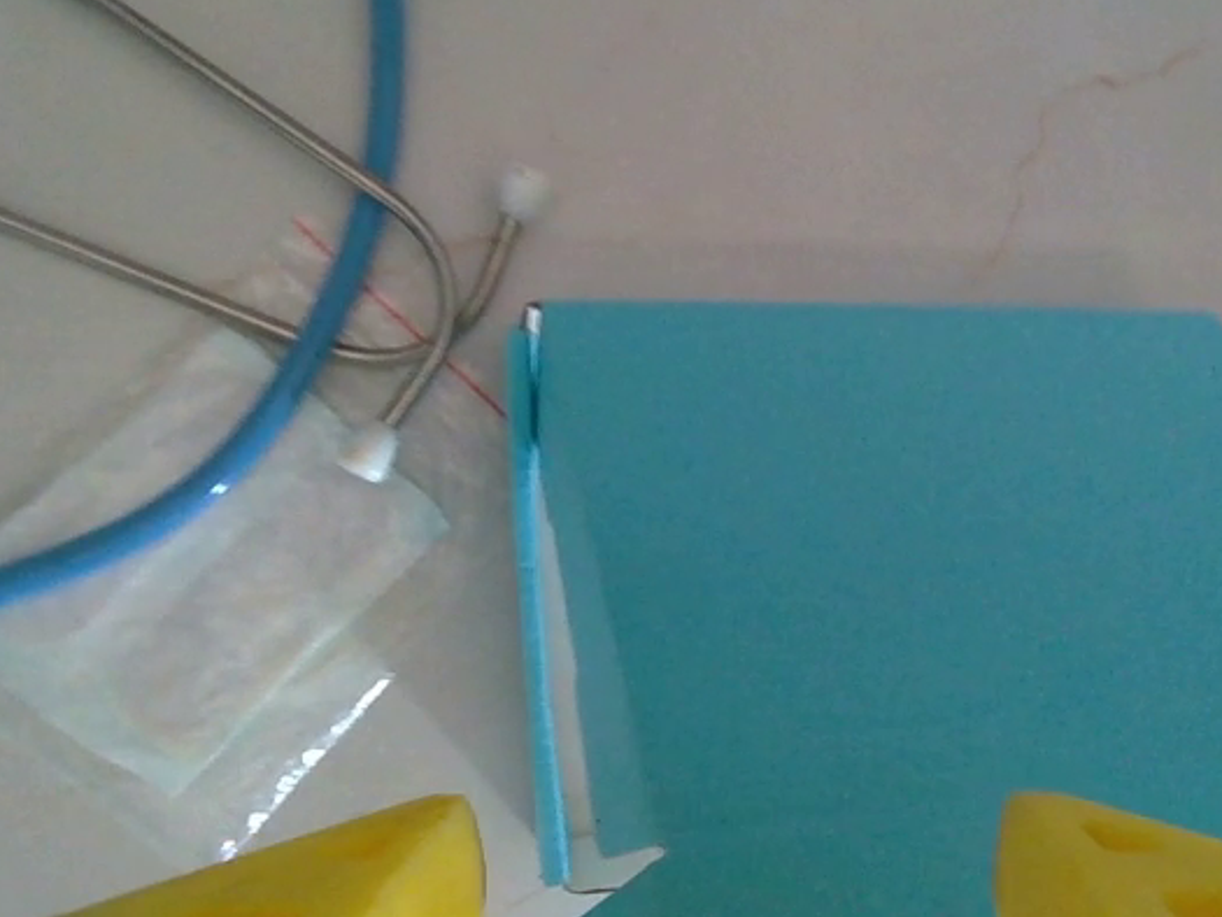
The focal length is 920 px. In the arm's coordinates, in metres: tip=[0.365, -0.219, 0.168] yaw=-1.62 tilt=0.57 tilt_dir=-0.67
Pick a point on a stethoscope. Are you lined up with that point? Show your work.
Stethoscope: pixel (47, 571)
Spot straight below the gripper: (635, 742)
Error right in the image ≈ -0.102 m
Error up in the image ≈ 0.023 m
Image right, in the arm's axes = (cos(yaw), sin(yaw)) = (cos(-1.62), sin(-1.62)) = (-0.049, -0.999)
Image up, in the arm's axes = (-sin(yaw), cos(yaw)) = (0.999, -0.049)
Move = error right × image right + error up × image up = -0.102 × (-0.049, -0.999) + 0.023 × (0.999, -0.049) = (0.028, 0.101) m
New position = tip + move = (0.365, -0.219) + (0.028, 0.101) = (0.393, -0.118) m
Length of the move = √(0.028² + 0.101²) = 0.105 m
Lined up (within 0.02 m)? 0.105 ≥ 0.02, so no
